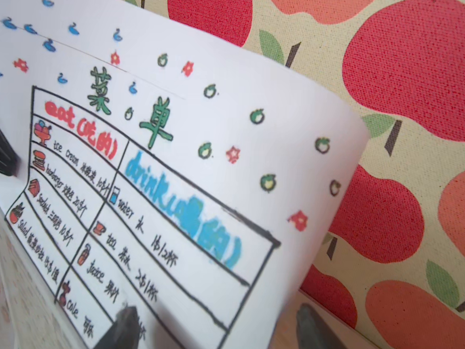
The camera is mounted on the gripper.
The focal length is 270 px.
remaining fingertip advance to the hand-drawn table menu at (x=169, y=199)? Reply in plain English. In the pointing direction, the distance still to close between the jaws and the hand-drawn table menu at (x=169, y=199) is 4.0 centimetres.
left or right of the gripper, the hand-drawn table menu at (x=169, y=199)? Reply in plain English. To grasp the hand-drawn table menu at (x=169, y=199), the jaws have to slide left.
